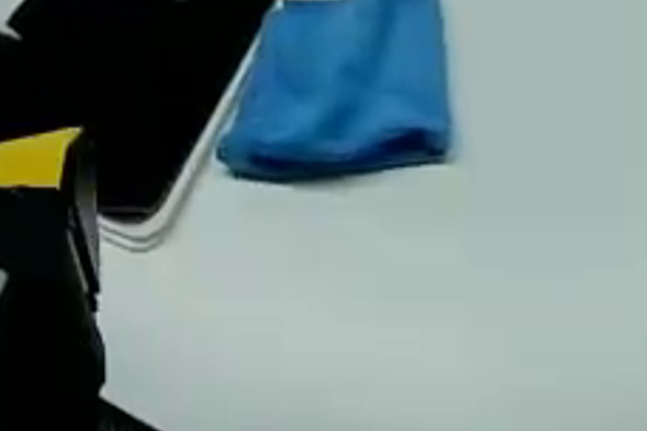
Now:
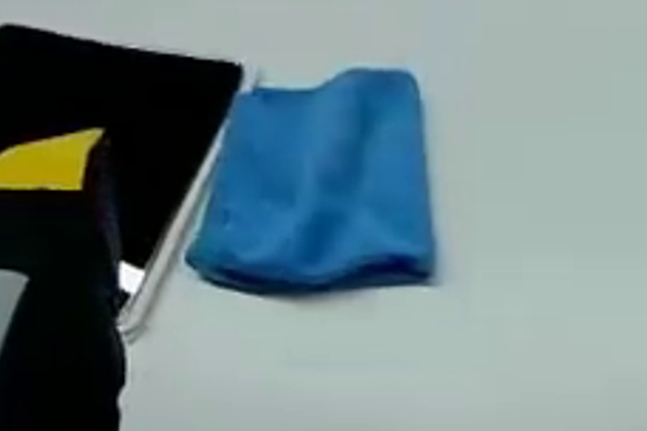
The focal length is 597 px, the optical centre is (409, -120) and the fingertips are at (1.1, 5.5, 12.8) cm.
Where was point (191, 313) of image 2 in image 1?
[217, 208]
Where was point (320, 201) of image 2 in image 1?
[341, 89]
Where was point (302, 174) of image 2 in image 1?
[324, 68]
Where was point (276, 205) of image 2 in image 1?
[300, 97]
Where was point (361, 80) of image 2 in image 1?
out of view
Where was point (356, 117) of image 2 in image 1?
[376, 16]
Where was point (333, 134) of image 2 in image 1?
[354, 31]
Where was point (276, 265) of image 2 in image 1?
[300, 143]
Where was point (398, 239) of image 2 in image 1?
[416, 114]
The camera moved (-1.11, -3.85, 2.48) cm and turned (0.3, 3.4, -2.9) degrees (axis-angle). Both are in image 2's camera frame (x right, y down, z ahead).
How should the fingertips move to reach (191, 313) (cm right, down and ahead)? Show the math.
In image 1: (217, 208)
Lens distortion: too large to triangulate
Depth ≈ 17.5 cm
Right of the camera ≈ -8.5 cm
Down from the camera ≈ 16.8 cm
Offset = (right, down, depth) - fingertips = (-8.5, 16.8, 17.5) - (1.1, 5.5, 12.8) = (-9.6, 11.3, 4.7) cm
Would the fingertips close on that exact spot? no
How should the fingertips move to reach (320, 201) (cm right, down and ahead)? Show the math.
In image 1: (341, 89)
Lens distortion: too large to triangulate
Depth ≈ 20.7 cm
Right of the camera ≈ -3.5 cm
Down from the camera ≈ 12.5 cm
Offset = (right, down, depth) - fingertips = (-3.5, 12.5, 20.7) - (1.1, 5.5, 12.8) = (-4.6, 7.0, 7.9) cm
Would the fingertips close on that exact spot? no
